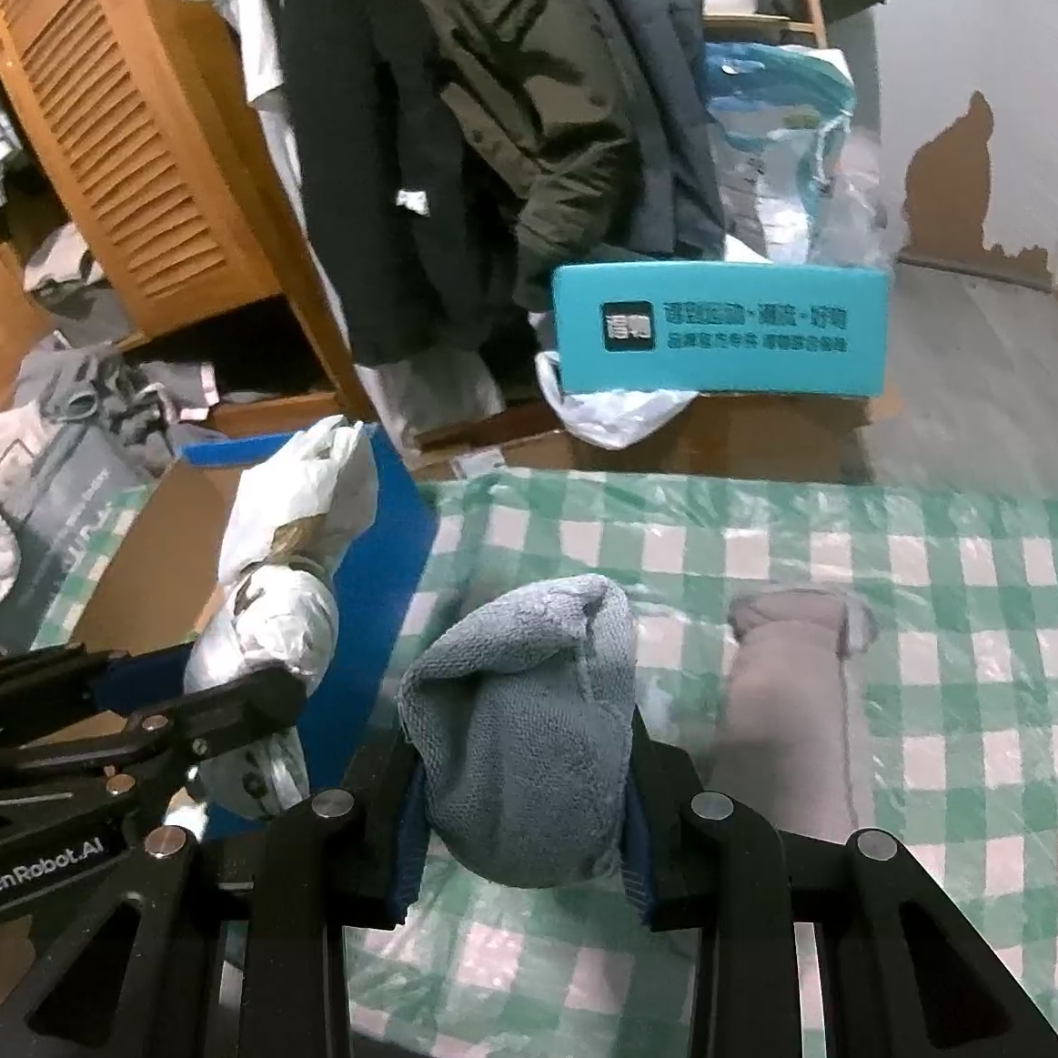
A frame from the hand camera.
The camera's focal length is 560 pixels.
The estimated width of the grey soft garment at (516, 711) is 3.9 centimeters.
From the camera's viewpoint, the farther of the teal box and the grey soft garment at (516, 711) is the teal box.
